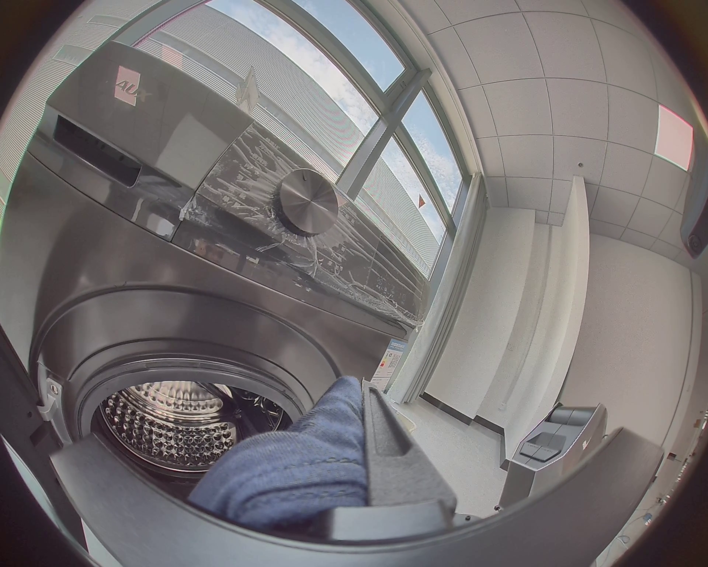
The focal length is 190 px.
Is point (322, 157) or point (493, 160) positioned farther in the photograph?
point (493, 160)

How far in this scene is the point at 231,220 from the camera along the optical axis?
123 millimetres

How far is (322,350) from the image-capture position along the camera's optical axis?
0.218 m

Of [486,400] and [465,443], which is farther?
[486,400]

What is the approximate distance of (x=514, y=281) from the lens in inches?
73.62

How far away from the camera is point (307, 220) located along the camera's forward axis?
5.97 inches

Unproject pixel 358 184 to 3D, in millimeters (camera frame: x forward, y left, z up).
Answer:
(975, -26, 544)

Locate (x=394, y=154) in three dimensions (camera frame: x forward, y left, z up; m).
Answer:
(1.213, -0.291, 0.936)

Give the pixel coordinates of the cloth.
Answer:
(294, 466)

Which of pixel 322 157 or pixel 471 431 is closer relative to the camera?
pixel 322 157

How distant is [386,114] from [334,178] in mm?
655

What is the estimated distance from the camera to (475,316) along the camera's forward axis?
2.039 metres

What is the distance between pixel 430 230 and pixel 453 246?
0.347 m

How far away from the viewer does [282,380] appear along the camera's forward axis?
200 mm

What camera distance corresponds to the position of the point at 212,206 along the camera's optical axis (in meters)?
0.111

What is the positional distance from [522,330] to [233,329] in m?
2.614

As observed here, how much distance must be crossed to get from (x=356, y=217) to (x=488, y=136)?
2391 mm

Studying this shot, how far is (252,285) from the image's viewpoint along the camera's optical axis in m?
0.149
